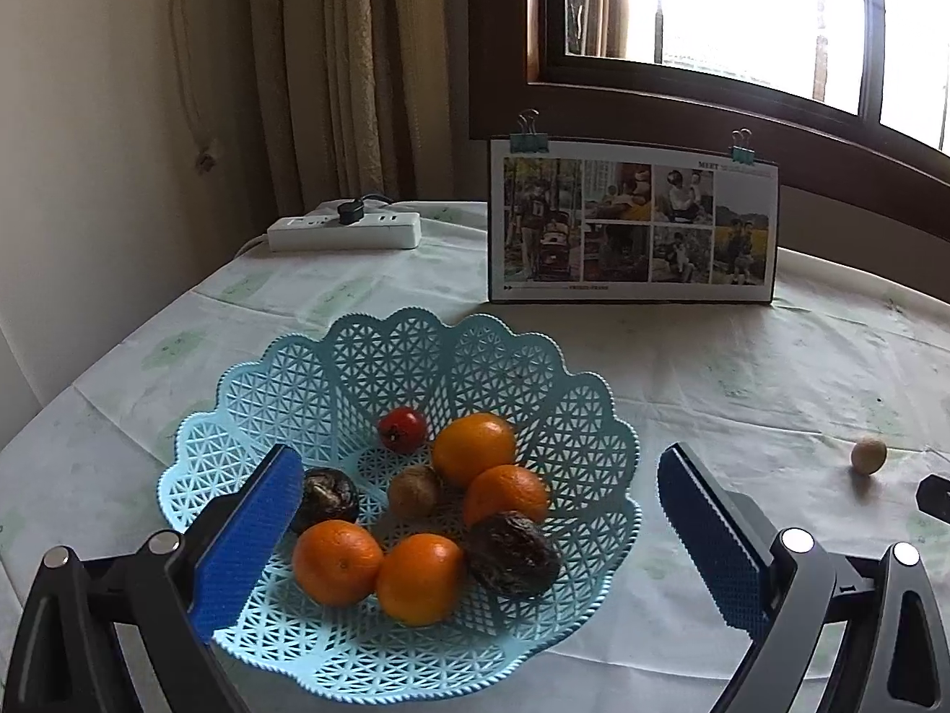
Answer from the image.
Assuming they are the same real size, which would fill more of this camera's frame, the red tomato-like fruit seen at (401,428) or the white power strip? the red tomato-like fruit
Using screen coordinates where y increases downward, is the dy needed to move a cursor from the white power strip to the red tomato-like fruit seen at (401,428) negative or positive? positive
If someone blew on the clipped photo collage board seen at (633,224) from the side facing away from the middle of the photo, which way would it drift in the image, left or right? left
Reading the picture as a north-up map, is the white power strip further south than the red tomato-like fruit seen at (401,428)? no
